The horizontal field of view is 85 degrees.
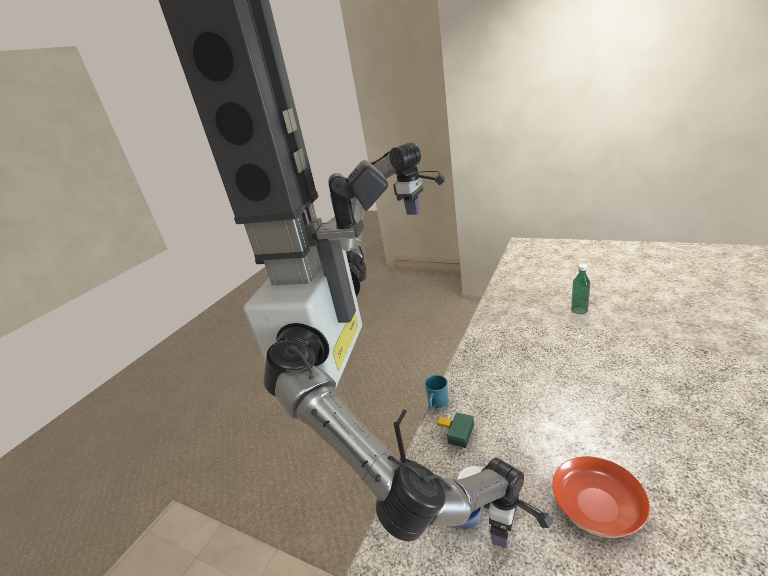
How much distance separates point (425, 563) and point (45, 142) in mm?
6082

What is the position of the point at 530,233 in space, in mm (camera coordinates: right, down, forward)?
(1132, -421, 3257)

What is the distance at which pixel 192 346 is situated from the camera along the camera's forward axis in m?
3.879

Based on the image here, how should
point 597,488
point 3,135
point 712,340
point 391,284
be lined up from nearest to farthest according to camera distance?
point 597,488
point 712,340
point 391,284
point 3,135

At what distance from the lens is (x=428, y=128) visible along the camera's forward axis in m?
3.674

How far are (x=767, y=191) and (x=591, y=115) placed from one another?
3.627 ft

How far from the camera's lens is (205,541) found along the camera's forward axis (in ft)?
7.165

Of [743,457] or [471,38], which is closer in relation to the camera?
[743,457]

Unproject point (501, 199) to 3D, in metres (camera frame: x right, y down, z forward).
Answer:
(0.898, -0.676, 3.221)

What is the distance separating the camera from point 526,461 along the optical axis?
4.070 ft

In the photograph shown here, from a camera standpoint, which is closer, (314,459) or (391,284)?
(314,459)

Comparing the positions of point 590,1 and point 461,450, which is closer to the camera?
point 461,450

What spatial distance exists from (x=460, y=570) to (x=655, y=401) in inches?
32.57

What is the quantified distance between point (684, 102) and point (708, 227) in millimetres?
817

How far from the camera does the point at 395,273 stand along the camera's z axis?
4484mm

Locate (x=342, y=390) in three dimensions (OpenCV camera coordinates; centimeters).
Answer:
(-29.8, 73.7, 303.0)

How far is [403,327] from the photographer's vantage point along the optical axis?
11.781ft

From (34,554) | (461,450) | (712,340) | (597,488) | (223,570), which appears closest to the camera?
(597,488)

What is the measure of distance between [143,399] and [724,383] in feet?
11.877

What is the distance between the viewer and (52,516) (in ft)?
8.172

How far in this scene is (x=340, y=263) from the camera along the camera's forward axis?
3.439 ft

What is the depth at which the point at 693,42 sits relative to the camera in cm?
231.5

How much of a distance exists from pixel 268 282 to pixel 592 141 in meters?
2.550
